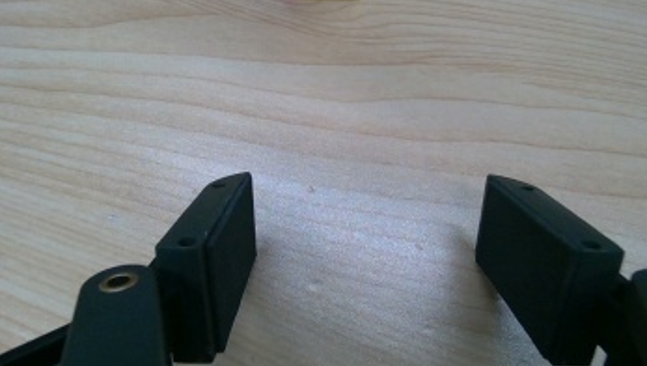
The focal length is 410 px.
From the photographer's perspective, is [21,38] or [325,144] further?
[21,38]

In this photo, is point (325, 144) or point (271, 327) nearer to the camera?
point (271, 327)

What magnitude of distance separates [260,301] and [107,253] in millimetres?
44

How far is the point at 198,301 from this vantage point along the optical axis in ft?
0.220

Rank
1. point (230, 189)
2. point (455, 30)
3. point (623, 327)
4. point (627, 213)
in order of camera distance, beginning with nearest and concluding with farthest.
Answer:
1. point (623, 327)
2. point (230, 189)
3. point (627, 213)
4. point (455, 30)

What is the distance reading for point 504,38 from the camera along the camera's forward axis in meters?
0.148

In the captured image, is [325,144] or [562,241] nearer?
[562,241]

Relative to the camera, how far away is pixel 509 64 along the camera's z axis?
14.1 cm

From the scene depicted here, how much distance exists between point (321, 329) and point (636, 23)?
162 mm

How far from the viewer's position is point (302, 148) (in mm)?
125

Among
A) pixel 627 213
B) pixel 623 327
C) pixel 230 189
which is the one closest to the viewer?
pixel 623 327

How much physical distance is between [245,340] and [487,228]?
6.2 centimetres

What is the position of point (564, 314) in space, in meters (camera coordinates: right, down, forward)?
(0.041, 0.022, 0.067)

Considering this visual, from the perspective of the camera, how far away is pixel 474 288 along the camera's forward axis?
10.2cm

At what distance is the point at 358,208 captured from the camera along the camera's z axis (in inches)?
4.50

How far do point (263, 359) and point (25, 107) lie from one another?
0.375 feet

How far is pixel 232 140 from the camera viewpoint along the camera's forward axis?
0.127m

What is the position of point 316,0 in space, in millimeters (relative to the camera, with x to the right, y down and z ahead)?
(-3, -71, 159)

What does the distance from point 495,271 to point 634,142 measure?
74 mm

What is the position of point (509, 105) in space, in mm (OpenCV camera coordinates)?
(61, -25, 132)

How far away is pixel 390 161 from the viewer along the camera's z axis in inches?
4.80

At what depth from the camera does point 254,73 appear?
0.141 metres

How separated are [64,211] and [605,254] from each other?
0.129 metres
